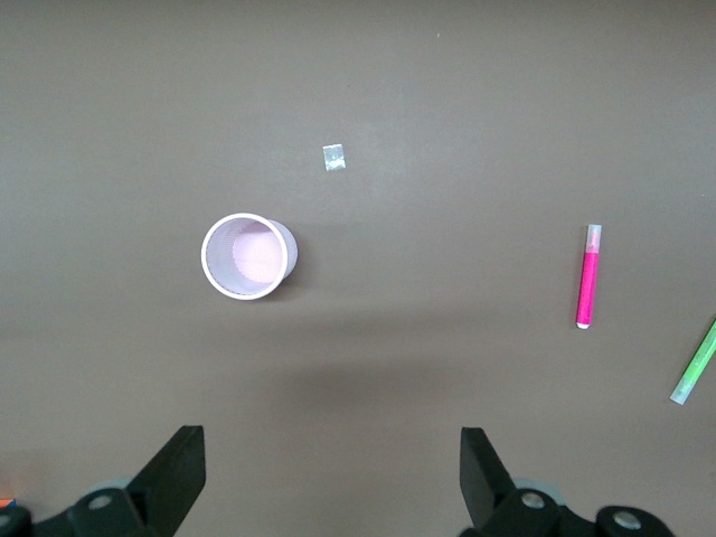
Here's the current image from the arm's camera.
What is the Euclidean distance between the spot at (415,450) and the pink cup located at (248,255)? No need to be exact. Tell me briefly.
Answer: Roughly 0.33 meters in a straight line.
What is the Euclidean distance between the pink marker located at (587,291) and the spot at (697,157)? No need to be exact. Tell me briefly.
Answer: Roughly 0.21 meters in a straight line.
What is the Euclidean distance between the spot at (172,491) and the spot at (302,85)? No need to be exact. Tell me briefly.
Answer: Roughly 0.48 meters in a straight line.
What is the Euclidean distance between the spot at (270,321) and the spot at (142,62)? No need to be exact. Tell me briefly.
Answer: Roughly 0.34 meters in a straight line.
